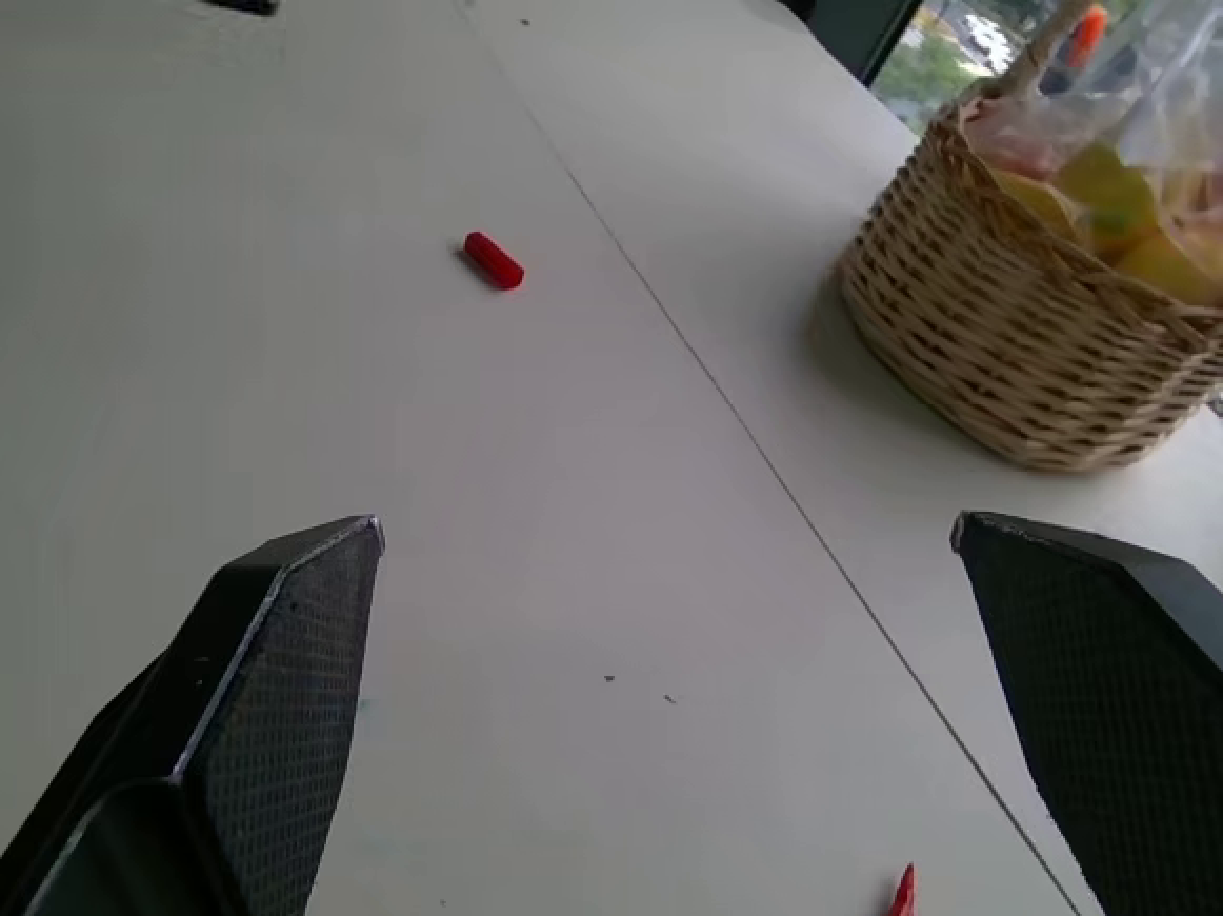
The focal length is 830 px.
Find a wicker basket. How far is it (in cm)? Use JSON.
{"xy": [1064, 363], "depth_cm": 39.9}
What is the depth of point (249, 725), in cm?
6.4
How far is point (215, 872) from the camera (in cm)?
6.2
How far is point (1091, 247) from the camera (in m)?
0.386
